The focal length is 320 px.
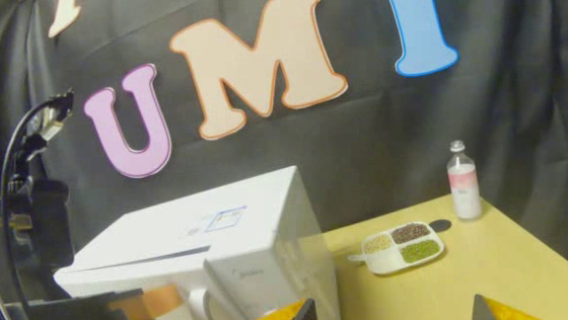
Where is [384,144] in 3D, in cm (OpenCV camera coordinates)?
(22.9, -4.1, 69.9)

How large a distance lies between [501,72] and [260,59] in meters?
0.565

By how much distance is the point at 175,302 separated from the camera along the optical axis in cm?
29.5

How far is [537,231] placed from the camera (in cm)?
68.6

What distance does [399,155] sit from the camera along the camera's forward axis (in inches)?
27.65

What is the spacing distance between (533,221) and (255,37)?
94.6 cm

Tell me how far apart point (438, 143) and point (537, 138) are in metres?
0.307

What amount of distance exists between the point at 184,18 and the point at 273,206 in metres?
0.579

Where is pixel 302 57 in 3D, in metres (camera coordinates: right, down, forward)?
(0.028, -0.250, 0.657)

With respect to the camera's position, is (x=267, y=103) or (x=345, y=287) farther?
(x=267, y=103)

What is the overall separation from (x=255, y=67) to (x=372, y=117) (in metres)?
0.292

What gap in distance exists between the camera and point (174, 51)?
0.689m

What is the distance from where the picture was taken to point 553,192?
25.13 inches

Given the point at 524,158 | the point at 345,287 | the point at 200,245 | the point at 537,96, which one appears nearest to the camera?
the point at 200,245

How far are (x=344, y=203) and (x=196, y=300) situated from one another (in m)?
0.519

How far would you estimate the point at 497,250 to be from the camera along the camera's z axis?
1.441 feet

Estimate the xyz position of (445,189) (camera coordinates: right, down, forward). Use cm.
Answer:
(39.7, 8.3, 70.5)

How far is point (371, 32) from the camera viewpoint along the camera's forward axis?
623 millimetres

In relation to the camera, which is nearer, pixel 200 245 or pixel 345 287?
pixel 200 245

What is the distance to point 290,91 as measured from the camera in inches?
26.92

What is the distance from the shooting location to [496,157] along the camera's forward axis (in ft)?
2.168

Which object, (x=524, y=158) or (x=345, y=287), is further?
(x=524, y=158)

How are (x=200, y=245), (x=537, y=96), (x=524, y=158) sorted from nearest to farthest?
1. (x=200, y=245)
2. (x=537, y=96)
3. (x=524, y=158)
